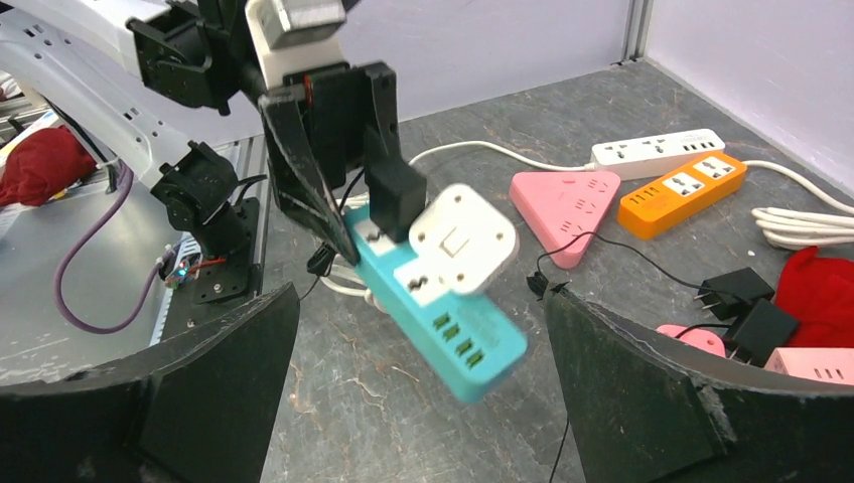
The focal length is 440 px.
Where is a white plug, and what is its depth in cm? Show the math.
Location: (463, 236)
Endpoints: (434, 271), (494, 207)
Span in the image = sqrt((494 - 434)^2 + (271 - 207)^2) = 88 px
Physical span: about 5.5 cm
Depth = focal length * physical span / span in the image = 440 * 5.5 / 88 = 27.5 cm
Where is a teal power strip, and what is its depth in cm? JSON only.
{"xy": [469, 342], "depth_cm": 26.0}
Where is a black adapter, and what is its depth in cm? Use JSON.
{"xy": [730, 292], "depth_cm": 39.7}
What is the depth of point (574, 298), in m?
0.123
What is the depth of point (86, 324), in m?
0.526
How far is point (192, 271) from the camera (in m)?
0.579
